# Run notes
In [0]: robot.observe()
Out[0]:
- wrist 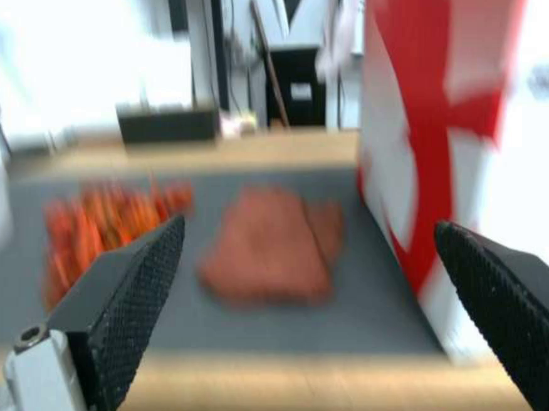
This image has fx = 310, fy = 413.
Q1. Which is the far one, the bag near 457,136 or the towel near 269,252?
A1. towel

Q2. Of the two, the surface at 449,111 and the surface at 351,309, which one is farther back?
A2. surface at 351,309

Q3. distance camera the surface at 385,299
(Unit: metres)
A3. 0.30

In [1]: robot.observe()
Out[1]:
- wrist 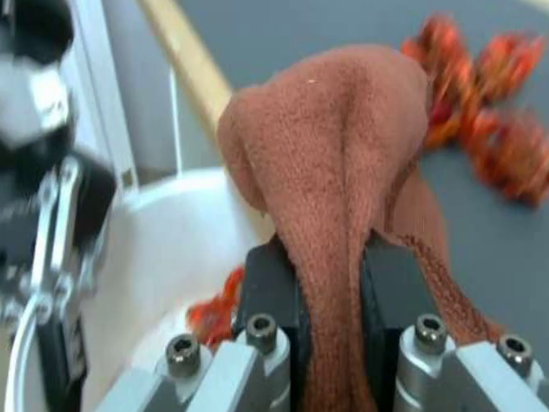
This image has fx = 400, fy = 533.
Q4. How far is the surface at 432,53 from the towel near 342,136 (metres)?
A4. 0.24

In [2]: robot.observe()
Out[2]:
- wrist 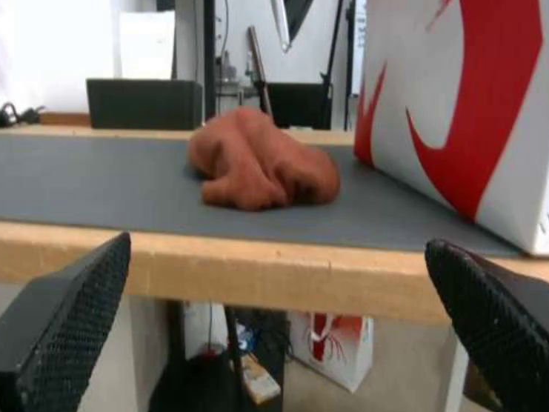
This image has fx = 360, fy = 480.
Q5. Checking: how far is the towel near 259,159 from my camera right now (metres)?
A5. 0.29

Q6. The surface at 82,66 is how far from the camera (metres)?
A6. 0.85

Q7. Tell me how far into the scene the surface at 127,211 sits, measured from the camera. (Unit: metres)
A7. 0.25

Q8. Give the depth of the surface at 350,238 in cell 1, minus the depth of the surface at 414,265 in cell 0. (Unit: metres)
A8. -0.17

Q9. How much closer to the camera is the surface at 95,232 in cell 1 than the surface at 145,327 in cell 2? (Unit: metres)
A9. 0.85

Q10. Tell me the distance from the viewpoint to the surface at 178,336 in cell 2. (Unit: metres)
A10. 1.24

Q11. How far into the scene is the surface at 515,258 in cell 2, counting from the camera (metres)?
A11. 0.22

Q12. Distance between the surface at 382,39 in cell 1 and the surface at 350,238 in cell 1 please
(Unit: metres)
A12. 0.33

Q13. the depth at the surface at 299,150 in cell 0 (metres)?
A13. 0.71

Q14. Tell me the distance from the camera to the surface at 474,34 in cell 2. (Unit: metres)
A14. 0.25

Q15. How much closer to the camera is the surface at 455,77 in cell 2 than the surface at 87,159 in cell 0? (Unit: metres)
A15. 0.46

